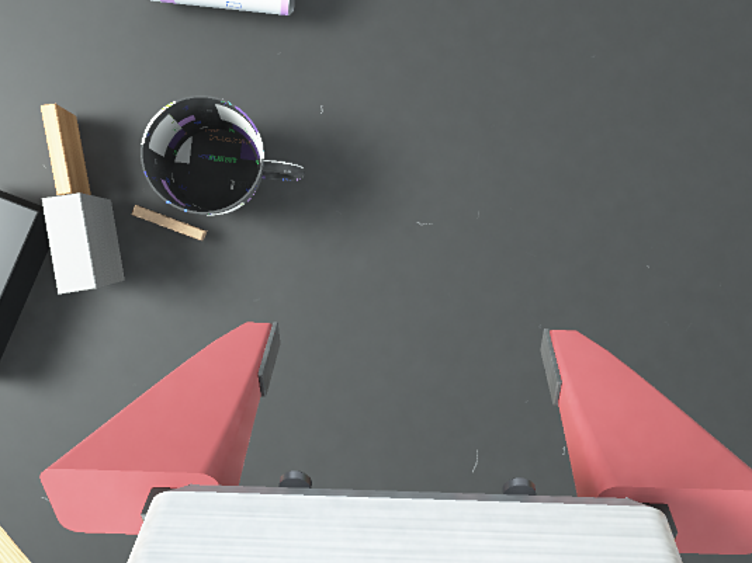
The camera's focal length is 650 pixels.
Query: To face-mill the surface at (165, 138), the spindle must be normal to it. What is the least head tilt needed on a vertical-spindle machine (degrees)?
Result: 87
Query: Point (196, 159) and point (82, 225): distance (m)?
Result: 0.122
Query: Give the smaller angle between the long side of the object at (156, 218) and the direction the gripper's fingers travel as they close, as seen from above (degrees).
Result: 20
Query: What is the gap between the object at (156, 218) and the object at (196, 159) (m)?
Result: 0.015
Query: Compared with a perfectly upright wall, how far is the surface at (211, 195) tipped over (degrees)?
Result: 90
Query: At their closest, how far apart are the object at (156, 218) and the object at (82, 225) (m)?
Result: 0.018
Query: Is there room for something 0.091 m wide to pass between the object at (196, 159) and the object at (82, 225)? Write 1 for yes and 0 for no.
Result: 0
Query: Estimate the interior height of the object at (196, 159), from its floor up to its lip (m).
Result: 0.100
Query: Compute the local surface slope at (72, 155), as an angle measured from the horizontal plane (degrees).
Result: 90
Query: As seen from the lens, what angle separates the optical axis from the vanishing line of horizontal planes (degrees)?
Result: 81
